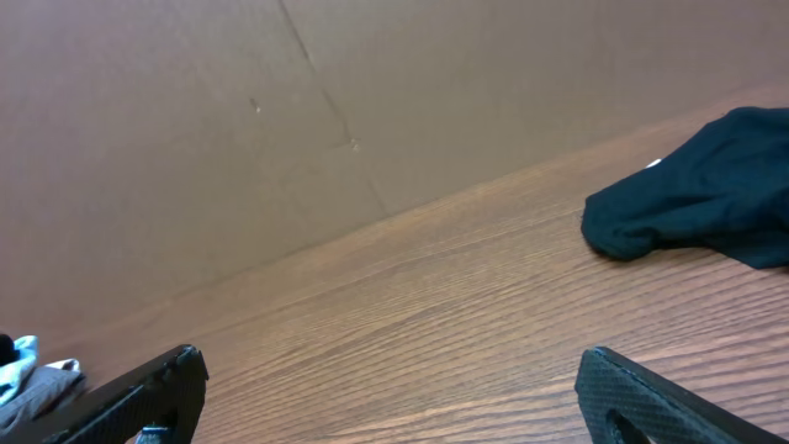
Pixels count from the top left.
**Question:** In this image, is the black garment seen at (708,199) less than 80 centimeters from the tips of the fingers?
**Answer:** Yep.

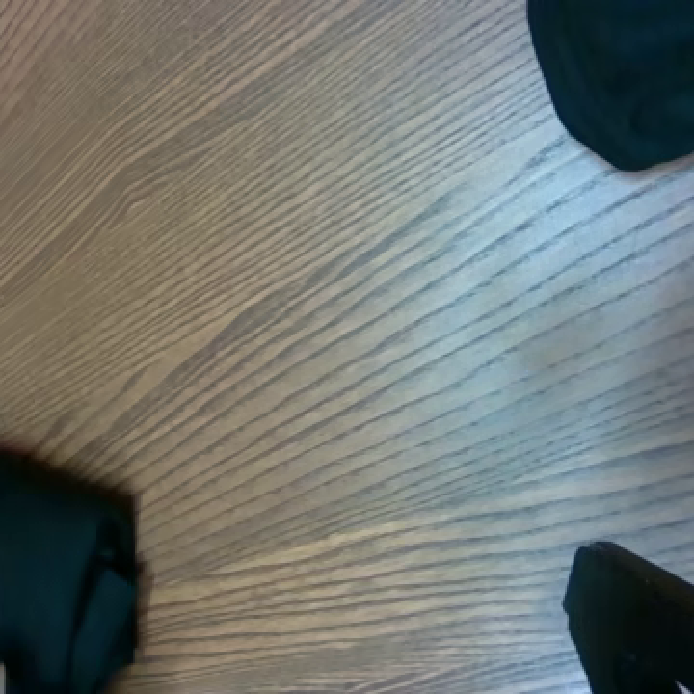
**Question:** In this image, is the black garment seen at (673,74) less than 8.3 centimeters from the tips of the fingers?
**Answer:** Nope.

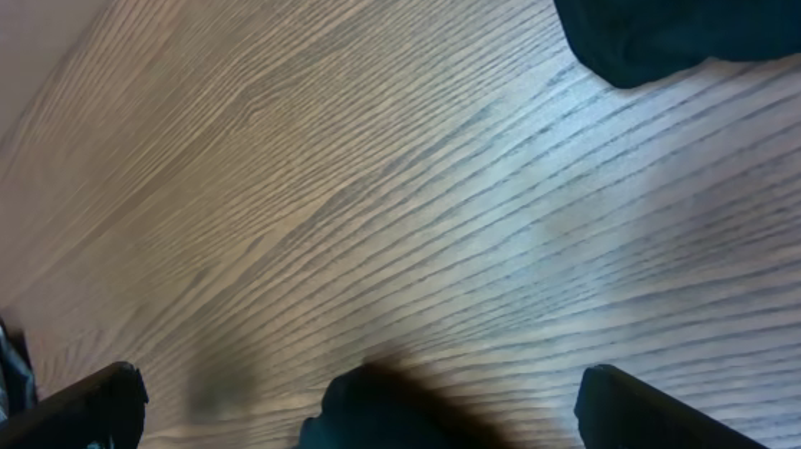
**Question:** In this image, is the black garment seen at (656,16) less than 30 centimeters from the tips of the fingers?
**Answer:** Yep.

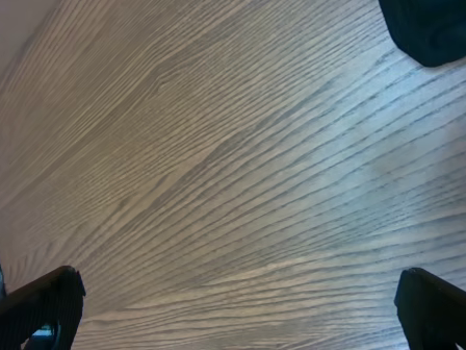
**Question:** In this image, is the black garment seen at (456,13) less than 8 centimeters from the tips of the fingers?
**Answer:** Nope.

